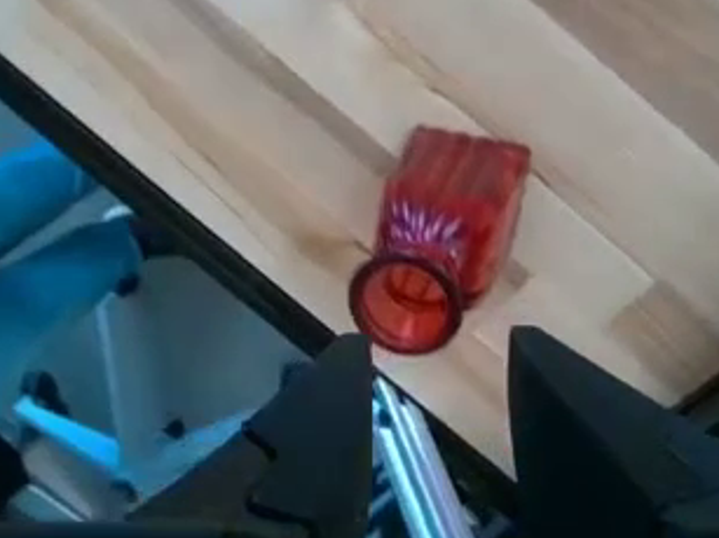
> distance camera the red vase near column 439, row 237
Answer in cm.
26.1
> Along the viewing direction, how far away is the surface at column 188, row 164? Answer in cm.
36.9
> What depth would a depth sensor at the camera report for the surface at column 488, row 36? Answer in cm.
30.1
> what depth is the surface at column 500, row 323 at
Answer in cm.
35.7
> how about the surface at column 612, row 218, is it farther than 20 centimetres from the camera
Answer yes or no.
yes
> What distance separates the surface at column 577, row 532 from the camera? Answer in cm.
7.9
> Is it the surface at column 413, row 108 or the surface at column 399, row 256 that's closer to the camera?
surface at column 399, row 256
